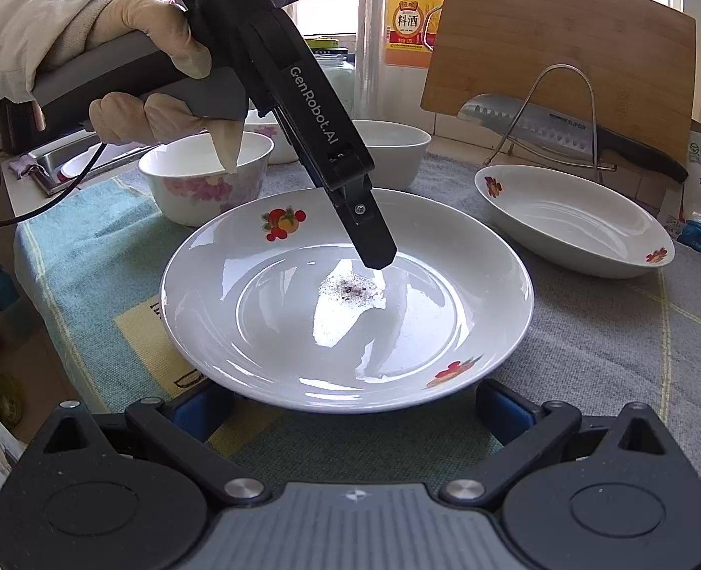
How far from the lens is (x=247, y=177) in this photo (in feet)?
0.838

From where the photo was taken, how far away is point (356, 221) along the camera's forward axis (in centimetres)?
16.3

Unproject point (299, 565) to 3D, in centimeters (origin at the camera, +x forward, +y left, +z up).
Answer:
(3.9, 0.7, -3.7)

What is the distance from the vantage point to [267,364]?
15.0cm

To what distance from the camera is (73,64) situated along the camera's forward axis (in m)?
0.135

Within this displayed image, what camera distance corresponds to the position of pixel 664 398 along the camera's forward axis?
0.460 ft

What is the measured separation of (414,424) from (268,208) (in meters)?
0.157

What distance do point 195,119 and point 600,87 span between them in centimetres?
44.2

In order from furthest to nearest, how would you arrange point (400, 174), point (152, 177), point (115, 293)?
point (400, 174), point (152, 177), point (115, 293)

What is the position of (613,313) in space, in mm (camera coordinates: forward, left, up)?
(198, -169, -18)

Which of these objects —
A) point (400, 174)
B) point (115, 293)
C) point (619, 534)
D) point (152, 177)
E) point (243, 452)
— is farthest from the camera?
point (400, 174)

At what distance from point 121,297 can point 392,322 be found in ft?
0.551

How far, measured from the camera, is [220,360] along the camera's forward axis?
0.135m

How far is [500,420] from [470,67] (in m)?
0.459

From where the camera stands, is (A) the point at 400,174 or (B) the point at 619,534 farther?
(A) the point at 400,174

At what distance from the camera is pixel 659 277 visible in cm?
23.6

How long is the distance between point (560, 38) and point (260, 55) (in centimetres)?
43.0

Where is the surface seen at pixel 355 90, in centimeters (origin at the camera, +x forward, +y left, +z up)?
(53.6, -0.7, 30.7)

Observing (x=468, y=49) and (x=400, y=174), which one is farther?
(x=468, y=49)

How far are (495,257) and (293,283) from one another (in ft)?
0.344

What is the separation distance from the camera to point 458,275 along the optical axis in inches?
7.52

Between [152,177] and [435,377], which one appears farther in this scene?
[152,177]

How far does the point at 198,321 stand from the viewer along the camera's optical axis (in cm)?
14.8
